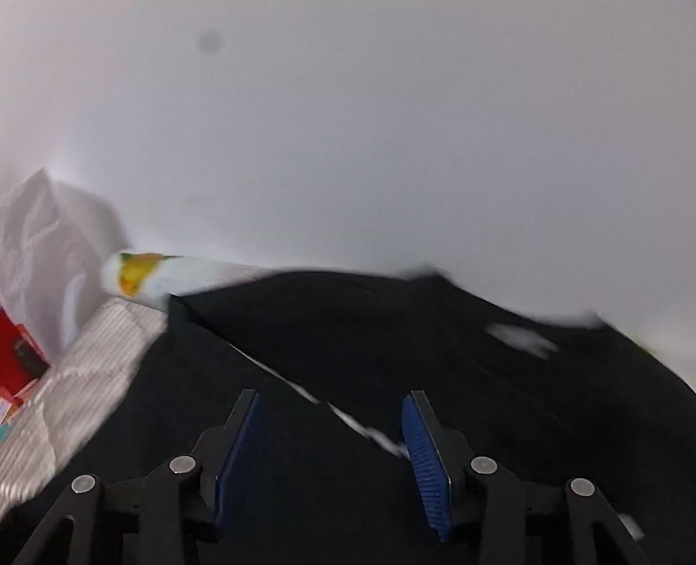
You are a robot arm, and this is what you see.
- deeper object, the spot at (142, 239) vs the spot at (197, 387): the spot at (142, 239)
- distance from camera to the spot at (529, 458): 8.0 inches
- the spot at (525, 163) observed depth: 8.9 inches
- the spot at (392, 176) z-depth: 10.4 inches
